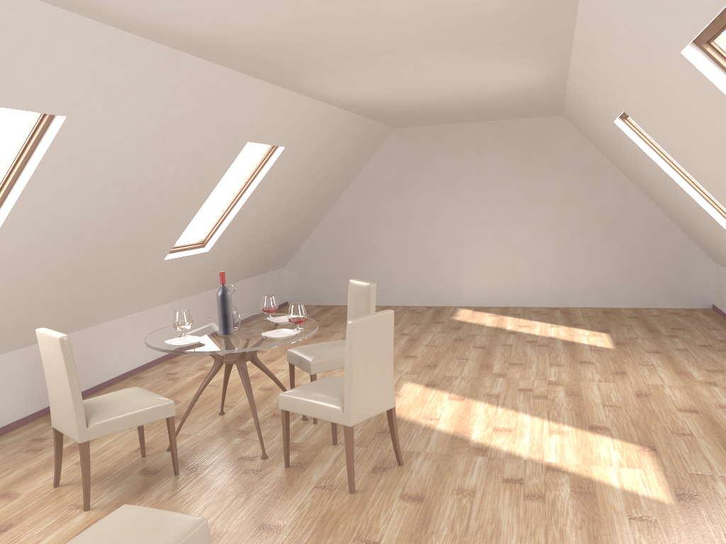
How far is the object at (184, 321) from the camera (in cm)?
431.6
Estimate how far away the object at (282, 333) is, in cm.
419.8
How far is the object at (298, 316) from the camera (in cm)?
435.4
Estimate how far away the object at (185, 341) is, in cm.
410.9
